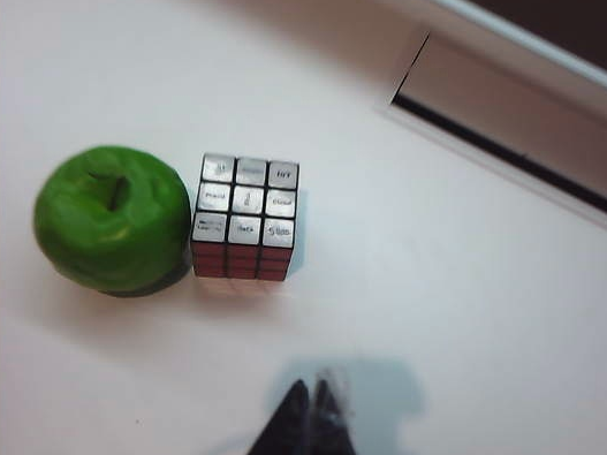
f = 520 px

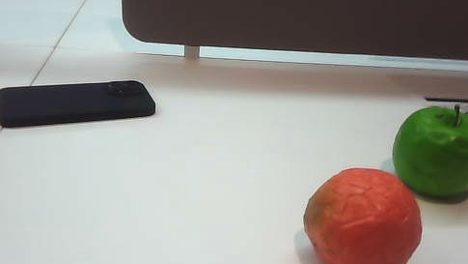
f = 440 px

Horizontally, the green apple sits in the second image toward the right.
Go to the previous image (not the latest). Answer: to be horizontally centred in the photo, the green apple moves right.
